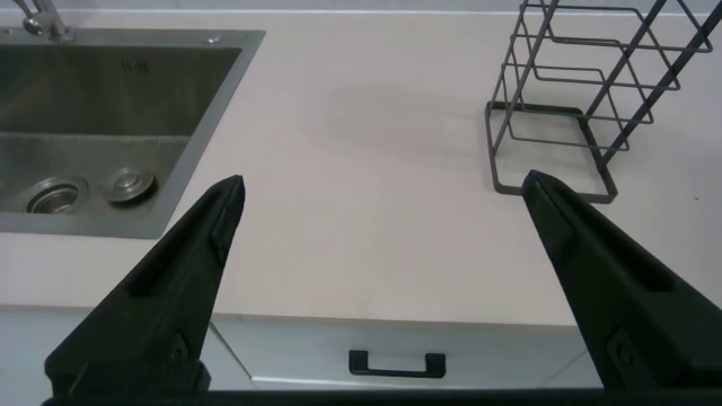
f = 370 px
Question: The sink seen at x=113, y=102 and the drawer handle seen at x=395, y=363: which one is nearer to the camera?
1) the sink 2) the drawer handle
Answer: 2

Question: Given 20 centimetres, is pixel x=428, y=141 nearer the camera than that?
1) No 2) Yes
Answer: 1

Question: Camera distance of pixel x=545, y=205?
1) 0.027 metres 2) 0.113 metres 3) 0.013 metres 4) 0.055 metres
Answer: 2

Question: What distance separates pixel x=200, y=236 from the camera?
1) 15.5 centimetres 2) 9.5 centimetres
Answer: 2

